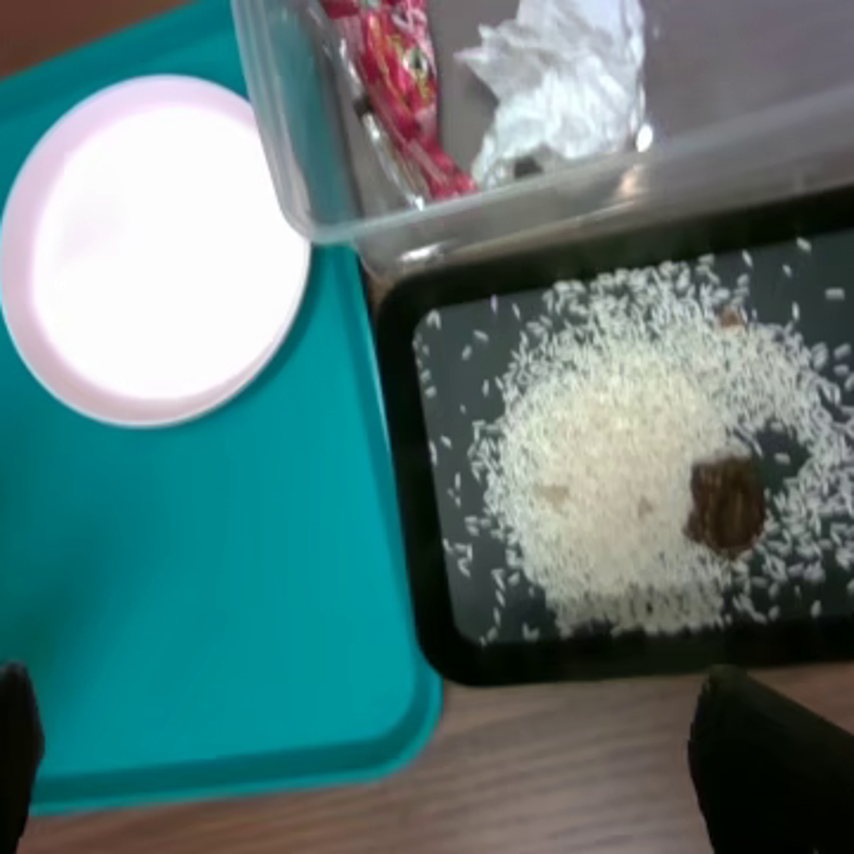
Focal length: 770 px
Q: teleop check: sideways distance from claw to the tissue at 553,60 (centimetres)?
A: Right 7.9 cm.
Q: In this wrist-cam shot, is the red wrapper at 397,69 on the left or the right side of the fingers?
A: Right.
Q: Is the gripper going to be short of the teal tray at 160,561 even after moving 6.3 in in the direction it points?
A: Yes.
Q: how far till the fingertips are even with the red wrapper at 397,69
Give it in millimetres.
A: About 340 mm.
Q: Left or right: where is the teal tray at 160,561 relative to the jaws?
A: Left.
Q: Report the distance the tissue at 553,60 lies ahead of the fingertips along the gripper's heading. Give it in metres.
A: About 0.285 m.
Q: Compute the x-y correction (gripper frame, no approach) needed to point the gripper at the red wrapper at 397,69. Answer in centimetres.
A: Right 1.5 cm, up 7.3 cm.
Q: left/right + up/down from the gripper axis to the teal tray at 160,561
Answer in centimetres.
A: Left 11.2 cm, down 17.3 cm.
